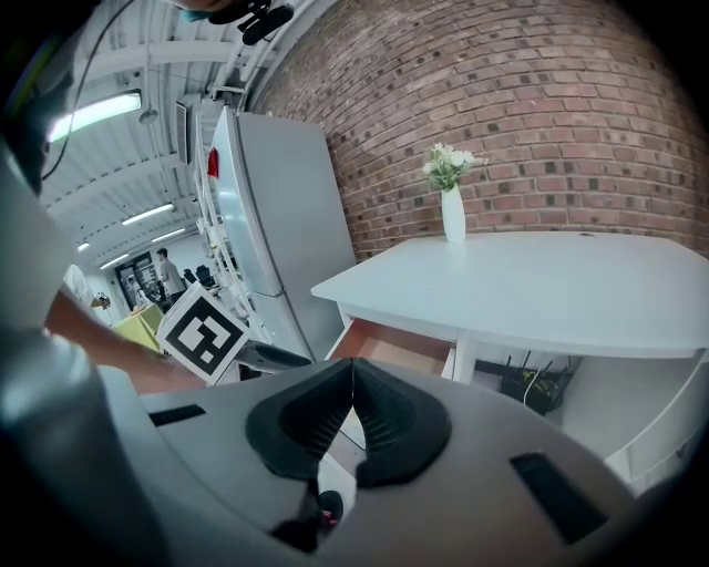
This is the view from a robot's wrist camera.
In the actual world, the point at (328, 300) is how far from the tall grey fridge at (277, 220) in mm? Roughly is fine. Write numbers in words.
Four hundred sixty-five millimetres
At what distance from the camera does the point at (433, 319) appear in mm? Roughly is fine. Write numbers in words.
One hundred ninety-nine millimetres
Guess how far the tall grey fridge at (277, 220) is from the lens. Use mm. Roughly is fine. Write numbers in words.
Six hundred forty-nine millimetres
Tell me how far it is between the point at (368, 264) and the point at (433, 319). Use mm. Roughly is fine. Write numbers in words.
Three hundred fifty-two millimetres
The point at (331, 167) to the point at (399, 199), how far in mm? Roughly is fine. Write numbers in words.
Four hundred thirty-seven millimetres
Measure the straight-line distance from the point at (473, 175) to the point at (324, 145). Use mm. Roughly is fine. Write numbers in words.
Seven hundred eighty-one millimetres
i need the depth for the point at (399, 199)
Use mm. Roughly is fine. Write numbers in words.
Seven hundred sixty-five millimetres
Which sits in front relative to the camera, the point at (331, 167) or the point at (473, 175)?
The point at (473, 175)
